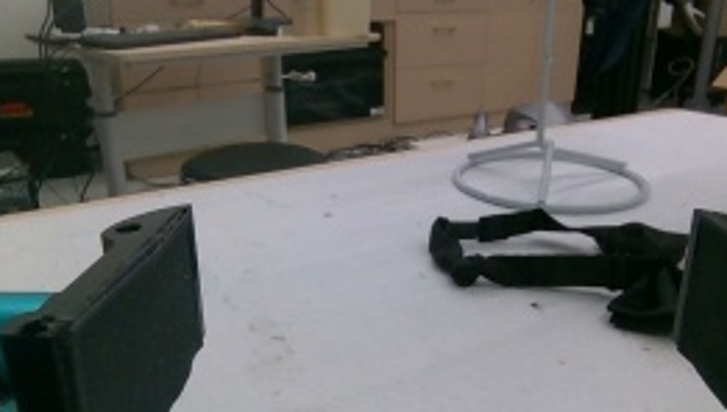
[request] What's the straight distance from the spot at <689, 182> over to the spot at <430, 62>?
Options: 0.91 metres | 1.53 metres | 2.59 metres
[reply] 2.59 metres
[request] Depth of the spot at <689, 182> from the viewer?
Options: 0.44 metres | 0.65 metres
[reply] 0.44 metres
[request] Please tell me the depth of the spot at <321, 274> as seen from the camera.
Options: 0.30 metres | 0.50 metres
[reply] 0.30 metres
